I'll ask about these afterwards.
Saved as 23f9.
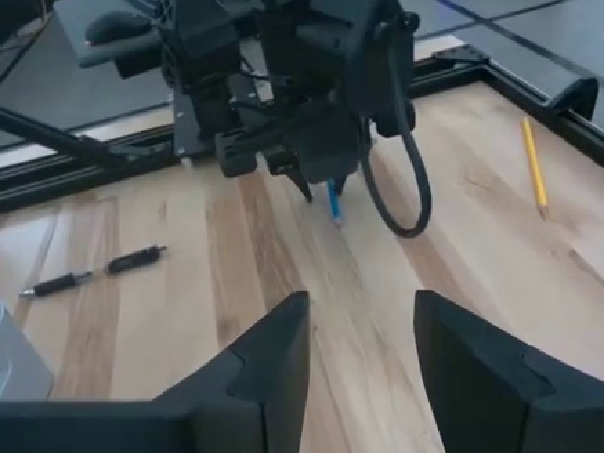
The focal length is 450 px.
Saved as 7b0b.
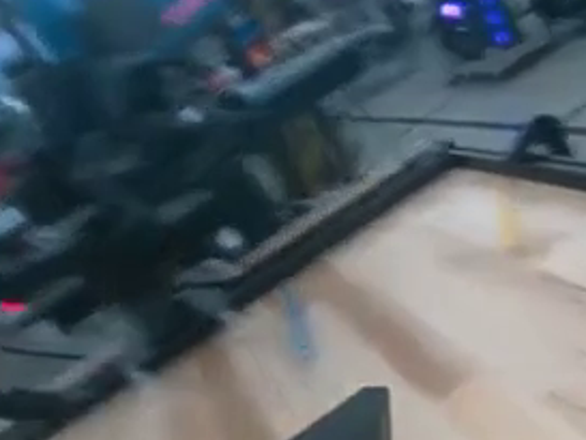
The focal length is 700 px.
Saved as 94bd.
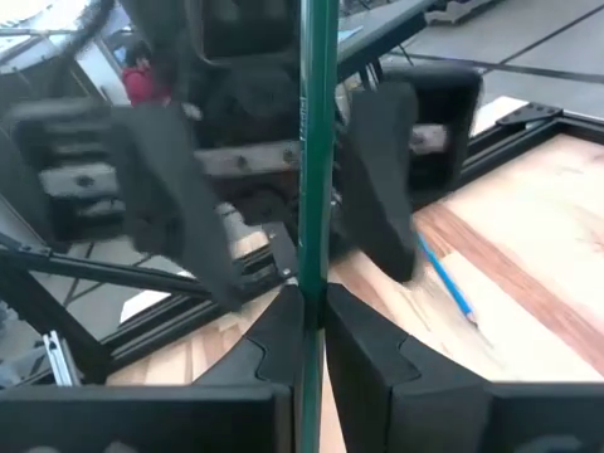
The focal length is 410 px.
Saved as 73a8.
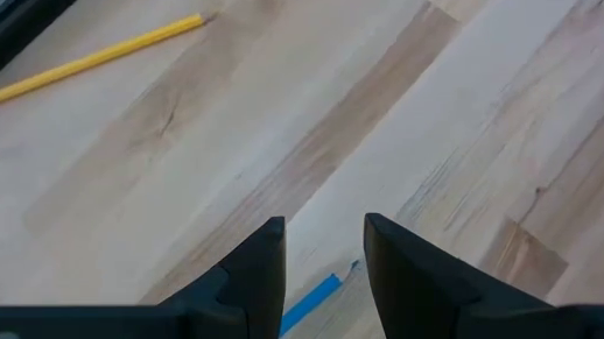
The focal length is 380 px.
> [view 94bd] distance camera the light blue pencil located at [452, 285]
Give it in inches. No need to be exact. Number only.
17
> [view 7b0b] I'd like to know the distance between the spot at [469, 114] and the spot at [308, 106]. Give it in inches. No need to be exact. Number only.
133
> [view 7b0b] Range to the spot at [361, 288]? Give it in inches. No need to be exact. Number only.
26
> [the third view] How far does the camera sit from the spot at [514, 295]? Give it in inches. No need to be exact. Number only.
16
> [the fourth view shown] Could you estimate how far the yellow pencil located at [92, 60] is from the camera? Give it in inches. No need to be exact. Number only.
10
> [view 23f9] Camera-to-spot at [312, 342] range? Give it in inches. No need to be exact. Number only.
14
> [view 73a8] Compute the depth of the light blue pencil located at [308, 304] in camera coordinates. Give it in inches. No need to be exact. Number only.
8
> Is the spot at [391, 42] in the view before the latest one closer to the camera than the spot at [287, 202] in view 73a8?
No
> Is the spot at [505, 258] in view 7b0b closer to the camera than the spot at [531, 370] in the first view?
No
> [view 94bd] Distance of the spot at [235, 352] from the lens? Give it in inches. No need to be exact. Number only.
3
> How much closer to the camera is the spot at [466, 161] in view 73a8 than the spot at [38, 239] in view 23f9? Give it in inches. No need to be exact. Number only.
11
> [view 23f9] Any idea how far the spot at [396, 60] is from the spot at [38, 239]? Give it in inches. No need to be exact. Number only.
17
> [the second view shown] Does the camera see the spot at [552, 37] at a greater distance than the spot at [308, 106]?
Yes
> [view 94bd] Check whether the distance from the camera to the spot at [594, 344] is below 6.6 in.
No
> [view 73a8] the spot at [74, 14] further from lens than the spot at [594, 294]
Yes
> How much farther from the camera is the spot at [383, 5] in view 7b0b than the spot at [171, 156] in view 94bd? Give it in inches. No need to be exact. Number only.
194
